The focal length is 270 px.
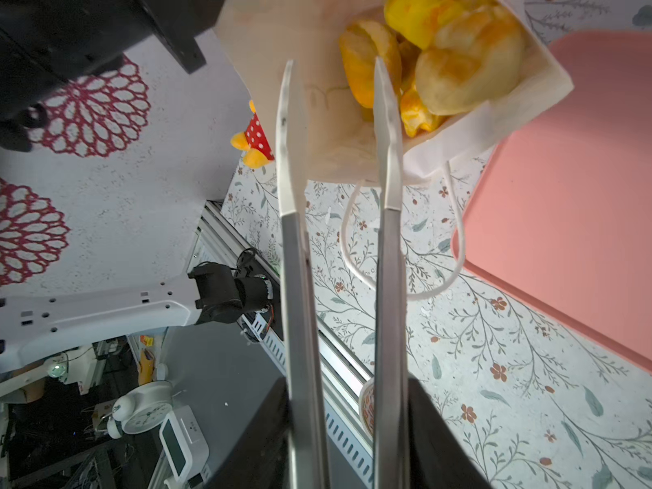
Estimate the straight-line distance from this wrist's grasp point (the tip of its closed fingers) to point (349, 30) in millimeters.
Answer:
275

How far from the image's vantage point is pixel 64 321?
1.103ft

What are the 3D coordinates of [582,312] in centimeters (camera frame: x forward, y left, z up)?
(25.9, -26.4, -6.5)

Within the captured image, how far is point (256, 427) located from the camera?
0.07 meters

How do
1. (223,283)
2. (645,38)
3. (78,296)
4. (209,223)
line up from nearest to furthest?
(645,38), (78,296), (223,283), (209,223)

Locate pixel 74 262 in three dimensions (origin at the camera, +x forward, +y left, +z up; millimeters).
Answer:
(621, 523, -35)

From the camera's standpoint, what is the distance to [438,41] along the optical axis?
19.0cm

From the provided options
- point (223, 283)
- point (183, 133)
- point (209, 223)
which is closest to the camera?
point (223, 283)

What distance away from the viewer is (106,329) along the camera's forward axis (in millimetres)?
370

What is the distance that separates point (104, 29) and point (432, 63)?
20.1 cm

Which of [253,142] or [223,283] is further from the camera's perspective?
[253,142]

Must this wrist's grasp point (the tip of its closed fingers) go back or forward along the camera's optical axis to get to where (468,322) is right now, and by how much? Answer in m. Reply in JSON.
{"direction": "forward", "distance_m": 0.234}

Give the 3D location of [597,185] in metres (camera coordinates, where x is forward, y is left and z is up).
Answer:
(0.254, -0.278, 0.057)

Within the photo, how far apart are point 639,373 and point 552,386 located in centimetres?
7.2

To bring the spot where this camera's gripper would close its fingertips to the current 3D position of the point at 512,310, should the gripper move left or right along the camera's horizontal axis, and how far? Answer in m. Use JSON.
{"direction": "right", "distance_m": 0.210}

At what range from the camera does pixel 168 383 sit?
75.4 centimetres

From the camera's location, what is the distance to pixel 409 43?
0.24m

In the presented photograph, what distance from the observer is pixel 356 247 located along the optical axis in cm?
44.0

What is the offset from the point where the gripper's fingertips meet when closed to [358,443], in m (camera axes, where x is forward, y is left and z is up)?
(0.321, -0.044, -0.233)

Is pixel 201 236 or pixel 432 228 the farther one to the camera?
pixel 201 236

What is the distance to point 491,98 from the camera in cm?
18.1

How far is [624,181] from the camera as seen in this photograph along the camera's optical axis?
24.2 centimetres

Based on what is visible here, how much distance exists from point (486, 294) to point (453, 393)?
12.6cm

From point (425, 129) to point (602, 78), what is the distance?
0.688 feet

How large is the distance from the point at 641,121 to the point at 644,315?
0.17 m

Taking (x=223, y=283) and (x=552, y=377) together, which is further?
(x=223, y=283)

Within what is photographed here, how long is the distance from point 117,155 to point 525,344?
742 mm
